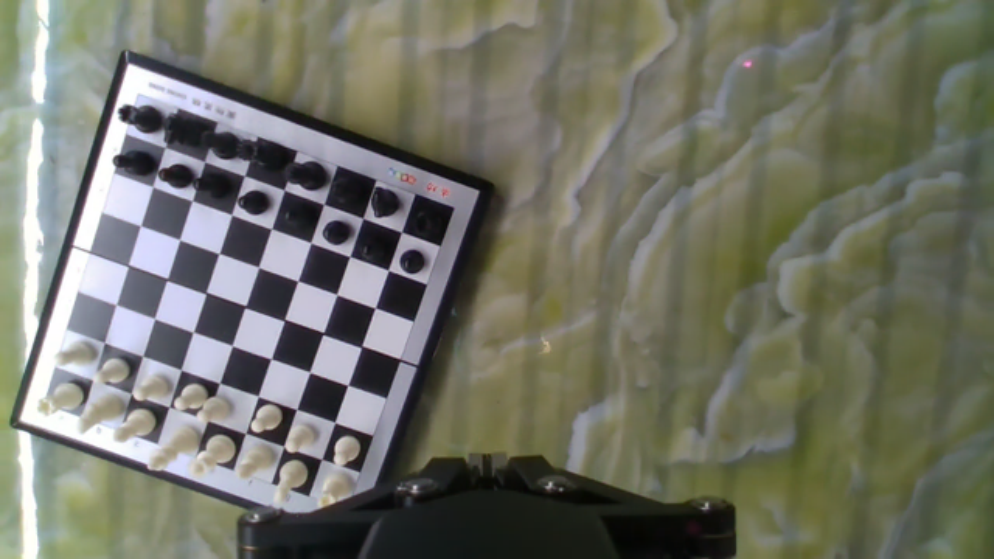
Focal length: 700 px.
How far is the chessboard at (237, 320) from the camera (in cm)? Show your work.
True size ≈ 21.4 cm
Endpoints: (180, 484), (308, 119)
Apparent size = √((308 − 180)² + (484 − 119)²) = 387 px
Depth = focal length × true size ÷ apparent size = 700 × 21.4 ÷ 387 = 38.7 cm
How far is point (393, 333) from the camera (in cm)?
38.7
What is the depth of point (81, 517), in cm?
41.2
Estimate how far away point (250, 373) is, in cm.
38.7
